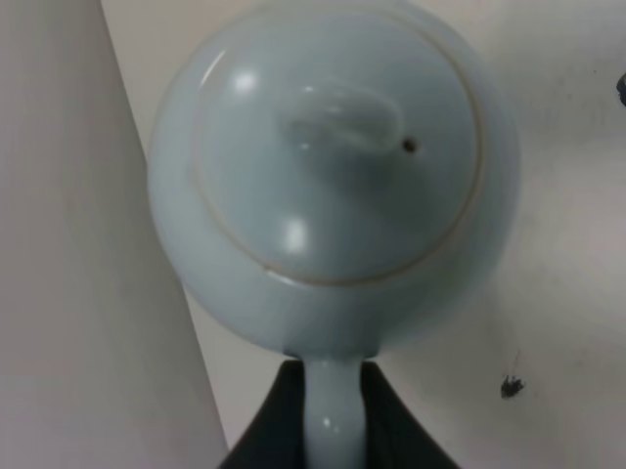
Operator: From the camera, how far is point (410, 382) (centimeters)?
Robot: about 25.8 centimeters
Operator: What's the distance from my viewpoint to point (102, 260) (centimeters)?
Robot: about 38.6 centimeters
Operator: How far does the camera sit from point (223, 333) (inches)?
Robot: about 12.9 inches
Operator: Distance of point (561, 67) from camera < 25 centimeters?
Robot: yes
